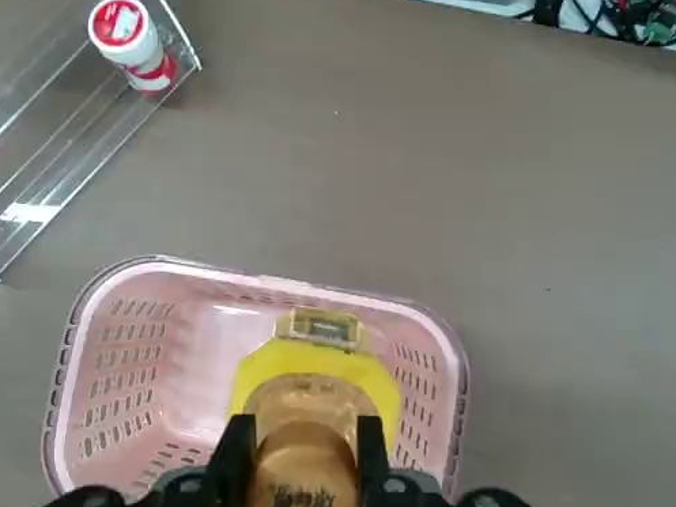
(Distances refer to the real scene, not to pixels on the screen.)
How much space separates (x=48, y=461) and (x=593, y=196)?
580mm

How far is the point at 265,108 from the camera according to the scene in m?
0.582

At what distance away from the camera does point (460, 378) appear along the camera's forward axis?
387mm

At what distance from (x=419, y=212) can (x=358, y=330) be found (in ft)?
1.221

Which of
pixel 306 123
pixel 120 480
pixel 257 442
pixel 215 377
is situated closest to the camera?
pixel 257 442

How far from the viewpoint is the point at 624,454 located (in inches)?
22.11

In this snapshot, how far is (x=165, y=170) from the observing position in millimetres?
570

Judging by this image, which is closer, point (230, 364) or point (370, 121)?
point (230, 364)

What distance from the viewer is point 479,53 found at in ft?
1.973

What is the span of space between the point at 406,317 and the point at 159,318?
0.826ft

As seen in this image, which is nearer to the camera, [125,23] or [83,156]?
[125,23]

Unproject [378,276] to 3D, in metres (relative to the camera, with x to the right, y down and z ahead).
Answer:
(0.044, 0.025, 0.570)

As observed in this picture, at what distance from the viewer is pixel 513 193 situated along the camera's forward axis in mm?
586

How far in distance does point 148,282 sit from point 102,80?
11.17 inches

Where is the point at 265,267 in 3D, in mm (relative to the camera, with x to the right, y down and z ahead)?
(-77, 15, 565)

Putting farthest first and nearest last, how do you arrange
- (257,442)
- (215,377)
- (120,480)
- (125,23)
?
(215,377), (125,23), (120,480), (257,442)

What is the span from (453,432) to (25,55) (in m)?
0.578

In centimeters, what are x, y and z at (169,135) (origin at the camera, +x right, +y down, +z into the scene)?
(-18.3, -12.8, 57.4)

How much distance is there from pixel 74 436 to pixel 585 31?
26.15 inches

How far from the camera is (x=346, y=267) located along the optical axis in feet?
1.867

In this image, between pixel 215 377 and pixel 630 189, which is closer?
pixel 215 377

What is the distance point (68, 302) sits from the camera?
55.1 centimetres

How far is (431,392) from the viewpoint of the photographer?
421mm
